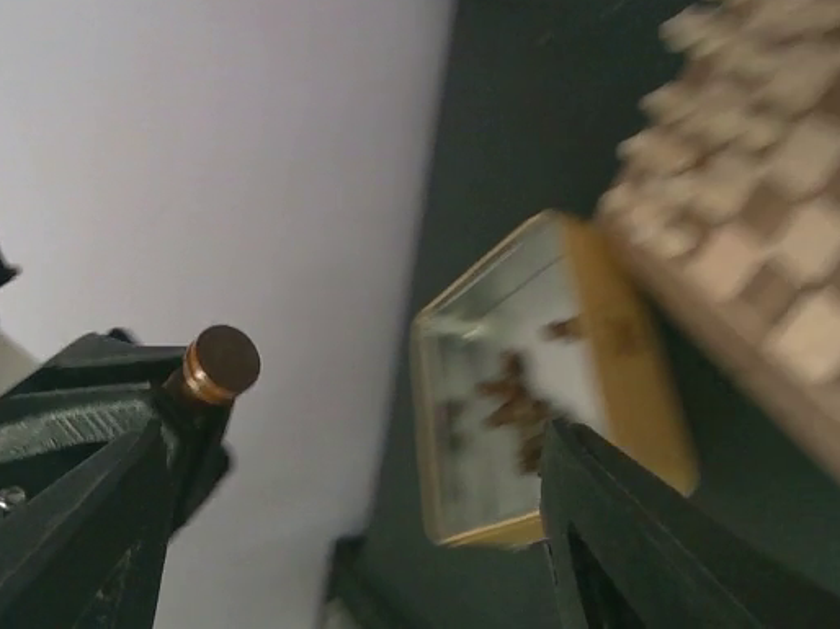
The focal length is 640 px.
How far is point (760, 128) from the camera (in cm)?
31.8
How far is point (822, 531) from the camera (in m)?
0.280
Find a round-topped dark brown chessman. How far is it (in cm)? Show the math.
Location: (221, 360)
Edge pixels: (191, 393), (247, 338)
Size in the image = √((247 - 191)² + (393 - 338)²) = 78 px
Real size ≈ 1.7 cm
Depth = focal length × real size / size in the image = 640 × 1.7 / 78 = 13.9 cm
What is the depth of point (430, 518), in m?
0.571
